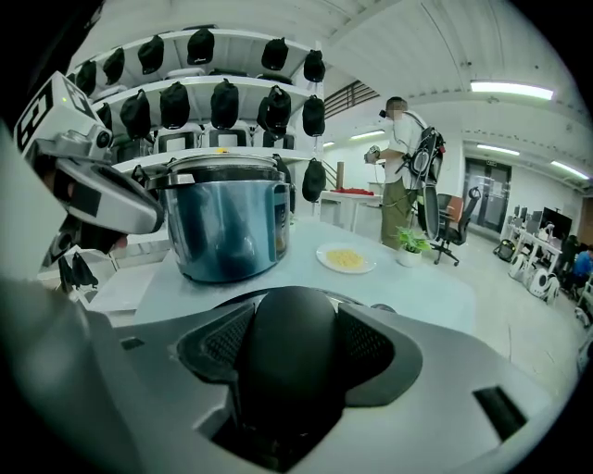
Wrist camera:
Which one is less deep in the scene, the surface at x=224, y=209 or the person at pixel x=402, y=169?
The surface at x=224, y=209 sits closer.

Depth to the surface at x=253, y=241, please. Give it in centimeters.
I'd estimate 21.0 cm.

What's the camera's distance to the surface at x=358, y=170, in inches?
That's 158.2 in.

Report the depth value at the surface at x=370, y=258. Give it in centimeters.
I'd say 33.4 cm.

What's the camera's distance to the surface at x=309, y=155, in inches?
Approximately 31.1 in.

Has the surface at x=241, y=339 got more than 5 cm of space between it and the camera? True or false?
True.

